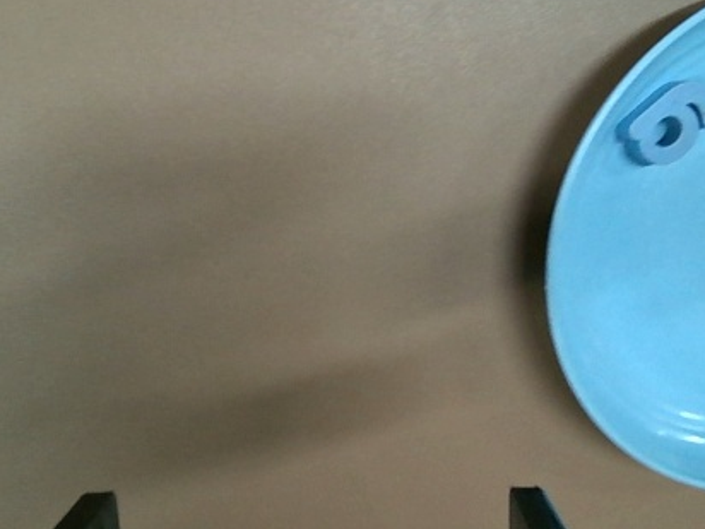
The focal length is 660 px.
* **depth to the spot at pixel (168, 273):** 24.7 centimetres
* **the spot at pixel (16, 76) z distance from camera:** 22.7 centimetres
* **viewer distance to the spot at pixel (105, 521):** 14.2 centimetres
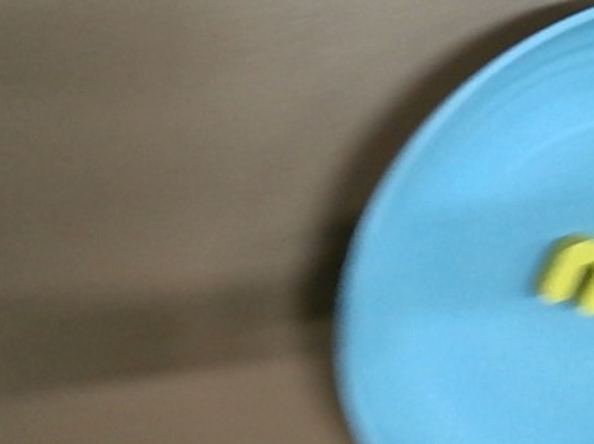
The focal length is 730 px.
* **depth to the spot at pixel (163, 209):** 22.4 centimetres
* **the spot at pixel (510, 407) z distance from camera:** 26.1 centimetres
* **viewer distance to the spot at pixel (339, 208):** 23.2 centimetres
